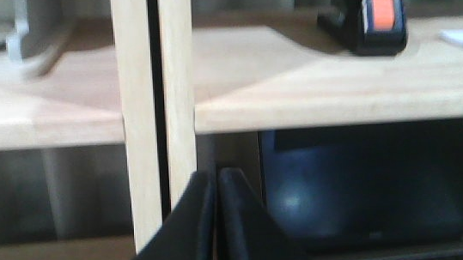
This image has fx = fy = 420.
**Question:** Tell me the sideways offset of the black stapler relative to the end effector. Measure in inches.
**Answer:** 5.2 in to the right

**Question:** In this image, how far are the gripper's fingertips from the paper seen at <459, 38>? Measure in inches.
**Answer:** 14.2 in

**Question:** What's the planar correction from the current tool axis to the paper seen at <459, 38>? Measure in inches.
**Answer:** 9.1 in to the right and 1.0 in down

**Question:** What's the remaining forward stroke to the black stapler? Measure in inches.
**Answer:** 9.5 in

